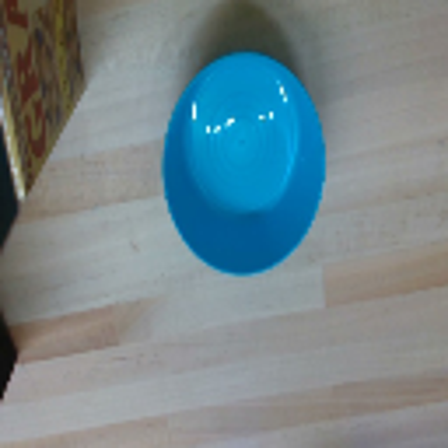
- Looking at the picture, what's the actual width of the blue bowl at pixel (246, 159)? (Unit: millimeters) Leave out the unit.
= 117
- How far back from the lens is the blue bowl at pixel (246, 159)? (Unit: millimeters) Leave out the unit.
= 343
